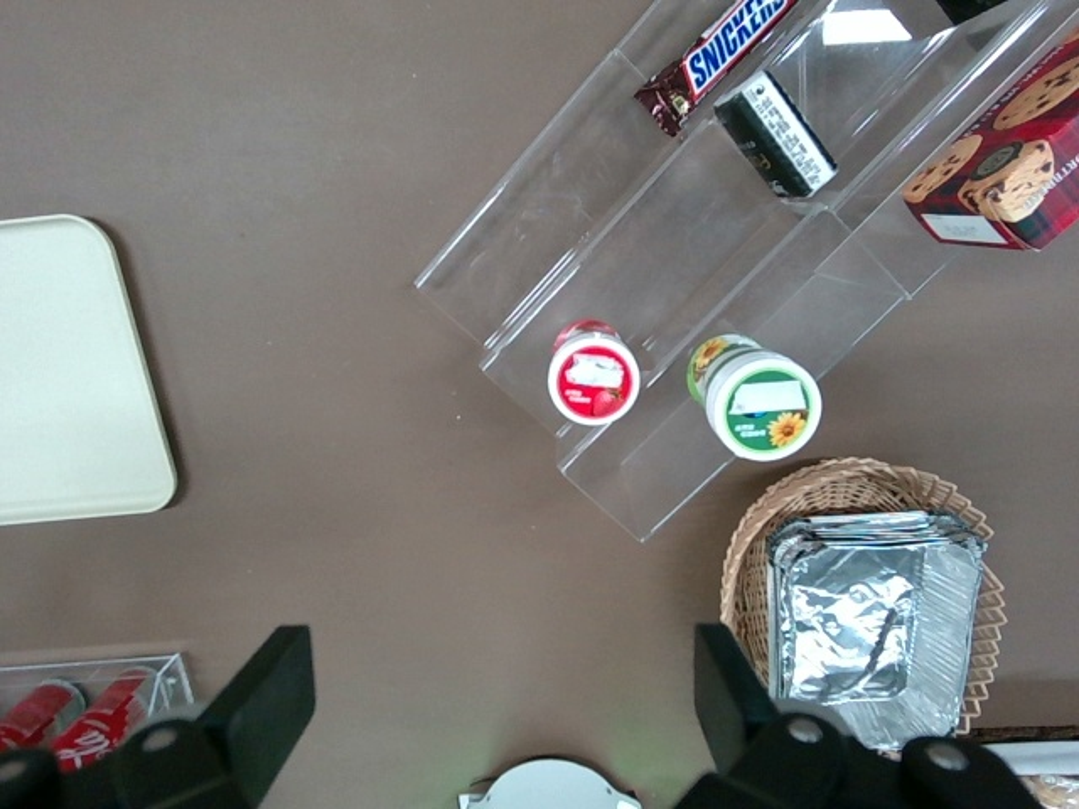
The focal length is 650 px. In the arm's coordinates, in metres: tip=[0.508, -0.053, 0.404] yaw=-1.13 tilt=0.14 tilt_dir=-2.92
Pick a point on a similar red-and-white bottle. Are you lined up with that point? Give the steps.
Similar red-and-white bottle: at (590, 376)
Going straight down, the gripper lands at: (544, 390)
Offset right in the image ≈ 0.027 m
Offset up in the image ≈ 0.008 m
Image right, in the arm's axes = (cos(yaw), sin(yaw)) = (cos(-1.13), sin(-1.13)) = (0.427, -0.904)
Image up, in the arm's axes = (-sin(yaw), cos(yaw)) = (0.904, 0.427)
Move = offset right × image right + offset up × image up = 0.027 × (0.427, -0.904) + 0.008 × (0.904, 0.427) = (0.019, -0.021) m
New position = tip + move = (0.508, -0.053) + (0.019, -0.021) = (0.527, -0.074) m
Length of the move = √(0.019² + (-0.021)²) = 0.028 m
Lined up (within 0.02 m)? 0.028 ≥ 0.02, so no
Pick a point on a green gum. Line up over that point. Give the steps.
Green gum: at (761, 400)
Going straight down, the gripper lands at: (544, 390)
Offset right in the image ≈ 0.109 m
Offset up in the image ≈ 0.009 m
Image right, in the arm's axes = (cos(yaw), sin(yaw)) = (cos(-1.13), sin(-1.13)) = (0.427, -0.904)
Image up, in the arm's axes = (-sin(yaw), cos(yaw)) = (0.904, 0.427)
Move = offset right × image right + offset up × image up = 0.109 × (0.427, -0.904) + 0.009 × (0.904, 0.427) = (0.055, -0.095) m
New position = tip + move = (0.508, -0.053) + (0.055, -0.095) = (0.563, -0.148) m
Length of the move = √(0.055² + (-0.095)²) = 0.110 m
Lined up to begin with (within 0.02 m)? 0.110 ≥ 0.02, so no
